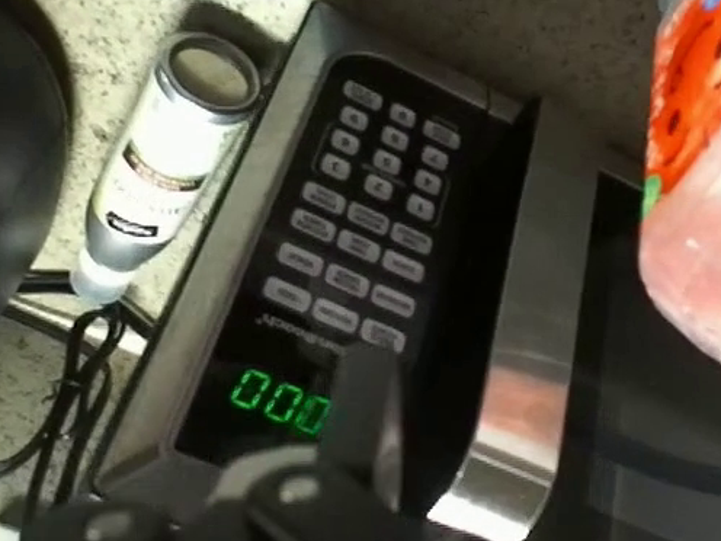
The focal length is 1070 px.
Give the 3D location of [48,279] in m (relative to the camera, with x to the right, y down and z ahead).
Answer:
(-0.198, 0.006, 0.717)

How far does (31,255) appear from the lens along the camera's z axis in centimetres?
65.8

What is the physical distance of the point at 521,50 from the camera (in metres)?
0.514

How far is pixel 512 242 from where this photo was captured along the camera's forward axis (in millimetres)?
388

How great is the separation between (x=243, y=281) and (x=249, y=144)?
2.75 inches

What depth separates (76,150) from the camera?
2.096 ft

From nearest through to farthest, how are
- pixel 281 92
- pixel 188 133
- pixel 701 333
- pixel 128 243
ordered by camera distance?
1. pixel 701 333
2. pixel 281 92
3. pixel 188 133
4. pixel 128 243

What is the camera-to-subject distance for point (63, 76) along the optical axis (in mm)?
597

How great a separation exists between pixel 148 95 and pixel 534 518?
0.982 feet

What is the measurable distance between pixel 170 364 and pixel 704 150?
7.50 inches

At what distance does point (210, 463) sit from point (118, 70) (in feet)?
1.005

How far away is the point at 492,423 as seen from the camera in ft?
1.111

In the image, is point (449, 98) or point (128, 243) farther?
point (128, 243)

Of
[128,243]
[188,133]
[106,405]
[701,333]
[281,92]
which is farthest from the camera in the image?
[106,405]

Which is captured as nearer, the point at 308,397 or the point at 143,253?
the point at 308,397

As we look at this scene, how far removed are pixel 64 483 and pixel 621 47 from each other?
1.376ft

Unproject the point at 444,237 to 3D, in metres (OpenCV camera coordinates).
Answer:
(0.034, -0.013, 0.428)

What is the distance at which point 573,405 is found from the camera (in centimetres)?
36.1

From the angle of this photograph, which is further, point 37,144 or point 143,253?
point 143,253

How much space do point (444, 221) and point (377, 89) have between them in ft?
0.227

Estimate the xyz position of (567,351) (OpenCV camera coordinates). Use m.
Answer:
(0.072, 0.028, 0.365)

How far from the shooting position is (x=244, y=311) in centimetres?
37.4

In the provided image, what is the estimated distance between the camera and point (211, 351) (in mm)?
361
